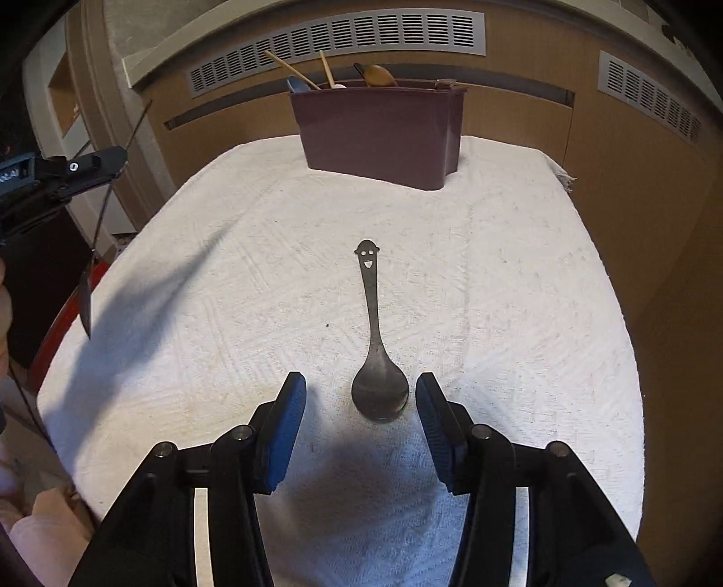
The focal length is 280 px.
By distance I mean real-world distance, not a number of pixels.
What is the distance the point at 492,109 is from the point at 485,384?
422 millimetres

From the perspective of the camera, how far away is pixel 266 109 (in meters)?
0.420

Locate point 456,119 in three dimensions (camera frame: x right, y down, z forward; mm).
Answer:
(94, -184, 216)

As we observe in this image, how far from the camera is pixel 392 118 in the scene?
0.689ft

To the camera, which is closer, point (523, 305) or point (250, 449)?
point (250, 449)

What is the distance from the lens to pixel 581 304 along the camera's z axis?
0.492 ft

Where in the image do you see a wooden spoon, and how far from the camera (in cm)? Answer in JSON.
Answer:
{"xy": [380, 75], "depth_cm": 18.0}

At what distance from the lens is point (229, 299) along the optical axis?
18.7 centimetres

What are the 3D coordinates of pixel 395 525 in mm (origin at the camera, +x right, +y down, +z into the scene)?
(15, 94, 92)

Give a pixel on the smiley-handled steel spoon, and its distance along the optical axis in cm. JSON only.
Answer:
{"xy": [377, 361], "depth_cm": 14.4}

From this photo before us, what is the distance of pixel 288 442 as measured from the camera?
0.296ft

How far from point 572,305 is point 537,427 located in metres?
0.094

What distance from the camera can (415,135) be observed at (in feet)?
0.697

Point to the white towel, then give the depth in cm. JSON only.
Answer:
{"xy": [226, 280], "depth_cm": 20.0}

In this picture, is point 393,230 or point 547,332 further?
point 393,230

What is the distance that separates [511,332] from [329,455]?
0.120 metres

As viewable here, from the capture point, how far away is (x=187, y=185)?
0.354m

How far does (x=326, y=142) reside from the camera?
0.892 ft

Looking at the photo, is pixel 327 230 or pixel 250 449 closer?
pixel 250 449

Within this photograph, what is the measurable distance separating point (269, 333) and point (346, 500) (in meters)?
0.106
